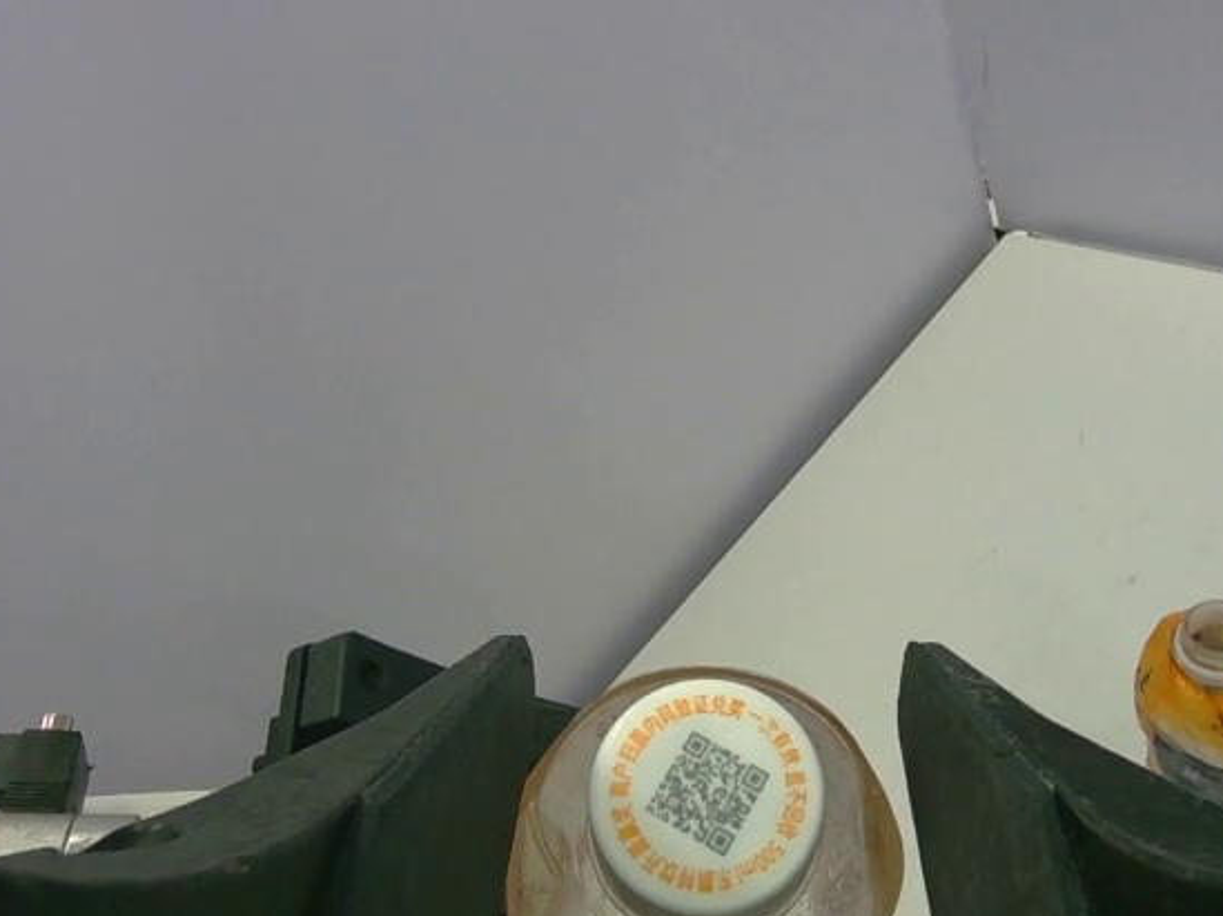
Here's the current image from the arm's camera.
Q1. If a lamp at the camera lit two equally pale objects, which would get less light, the orange bottle at <1215, 703> or the printed code?
A1. the orange bottle

Q2. If the column index for the printed code were accidentally copied from the orange bottle at <1215, 703>, would it be too small or too large, with columns numbered left to right?
A2. too large

Q3. To push the printed code toward the orange bottle at <1215, 703>, which side of the printed code does my hand go on, left or right, from the camera's view?
A3. left

Q4. After exchanging the positions of the orange bottle at <1215, 703> and the printed code, would the camera see the printed code as the more distant of the two?
A4. yes

